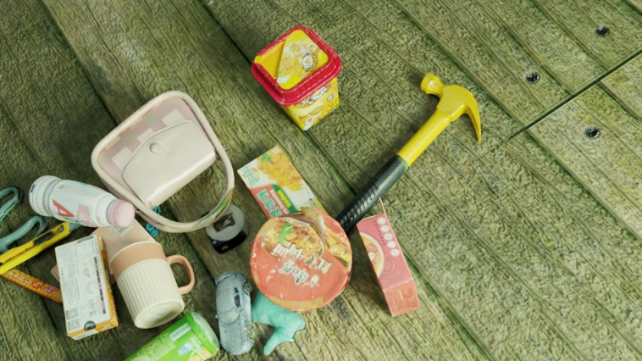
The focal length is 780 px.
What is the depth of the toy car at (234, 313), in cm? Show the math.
Edges: (232, 271), (236, 355)
True size ~ 12.0 cm
Size in pixels = sqrt((236 - 232)**2 + (355 - 271)**2) = 84 px
Distance from the camera = focal length * true size / size in pixels = 780 * 12.0 / 84 = 111.4 cm
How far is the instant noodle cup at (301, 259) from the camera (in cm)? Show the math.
Edges: (303, 207), (303, 311)
True size ~ 14.4 cm
Size in pixels = 311 - 207 = 104 px
Distance from the camera = focal length * true size / size in pixels = 780 * 14.4 / 104 = 108.0 cm
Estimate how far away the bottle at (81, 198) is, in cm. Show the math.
Edges: (29, 191), (134, 215)
True size ~ 17.2 cm
Size in pixels = sqrt((134 - 29)**2 + (215 - 191)**2) = 108 px
Distance from the camera = focal length * true size / size in pixels = 780 * 17.2 / 108 = 124.2 cm
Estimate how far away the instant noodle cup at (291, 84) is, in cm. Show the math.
Edges: (273, 41), (333, 109)
True size ~ 14.2 cm
Size in pixels = sqrt((333 - 273)**2 + (109 - 41)**2) = 91 px
Distance from the camera = focal length * true size / size in pixels = 780 * 14.2 / 91 = 121.7 cm
